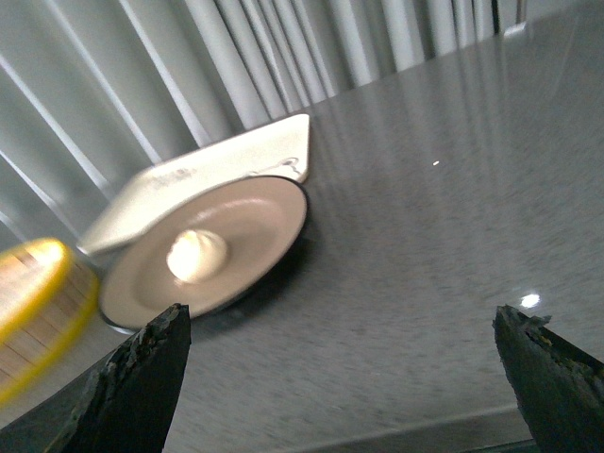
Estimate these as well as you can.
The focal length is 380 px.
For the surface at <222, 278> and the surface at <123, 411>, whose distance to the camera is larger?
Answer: the surface at <222, 278>
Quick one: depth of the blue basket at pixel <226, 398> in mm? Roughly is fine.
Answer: not found
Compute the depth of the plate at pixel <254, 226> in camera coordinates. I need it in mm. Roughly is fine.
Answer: 405 millimetres
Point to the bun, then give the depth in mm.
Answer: <195, 254>, 346 millimetres
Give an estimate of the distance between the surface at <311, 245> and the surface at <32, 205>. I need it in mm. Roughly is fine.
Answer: 864 millimetres
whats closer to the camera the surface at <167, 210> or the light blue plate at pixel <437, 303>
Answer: not in view
